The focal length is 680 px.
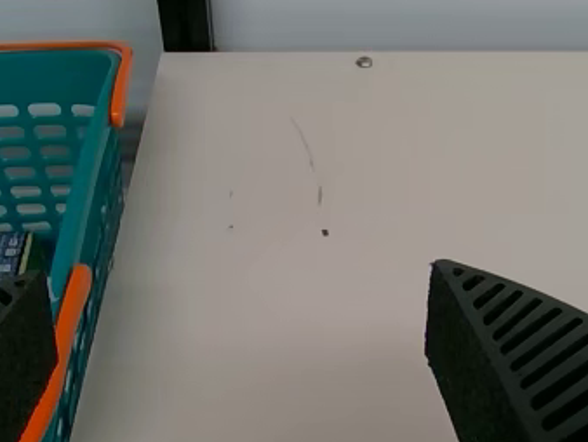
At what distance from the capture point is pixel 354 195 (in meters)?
0.436

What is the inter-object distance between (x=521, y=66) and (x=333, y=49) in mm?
154

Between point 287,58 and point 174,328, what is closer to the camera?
point 174,328

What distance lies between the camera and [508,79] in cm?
52.6

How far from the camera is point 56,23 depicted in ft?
1.896

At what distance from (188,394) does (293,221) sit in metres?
0.132

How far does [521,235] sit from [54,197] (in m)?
0.338

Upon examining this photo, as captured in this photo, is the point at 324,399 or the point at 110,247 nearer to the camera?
the point at 324,399

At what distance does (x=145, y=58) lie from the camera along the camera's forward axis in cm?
59.2

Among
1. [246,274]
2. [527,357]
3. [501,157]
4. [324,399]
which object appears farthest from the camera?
[501,157]

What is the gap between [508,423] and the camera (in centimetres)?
9.3

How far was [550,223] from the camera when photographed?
16.44 inches

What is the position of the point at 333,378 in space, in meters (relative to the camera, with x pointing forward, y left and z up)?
(0.339, -0.020, -0.080)

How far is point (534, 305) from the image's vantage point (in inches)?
4.30

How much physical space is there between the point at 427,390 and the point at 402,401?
0.014m

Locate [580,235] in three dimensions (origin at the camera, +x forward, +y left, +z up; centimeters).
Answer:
(41.0, -17.3, -0.9)

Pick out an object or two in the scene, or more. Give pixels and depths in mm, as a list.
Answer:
- basket [93,211]: 342 mm

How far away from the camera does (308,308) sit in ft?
1.217
